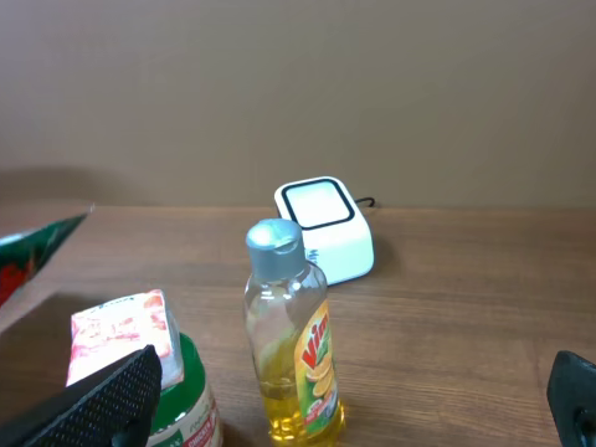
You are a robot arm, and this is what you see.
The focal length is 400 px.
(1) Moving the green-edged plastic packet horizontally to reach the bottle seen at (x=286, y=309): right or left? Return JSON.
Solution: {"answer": "right"}
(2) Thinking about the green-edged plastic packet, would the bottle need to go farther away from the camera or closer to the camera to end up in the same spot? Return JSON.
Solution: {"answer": "farther"}
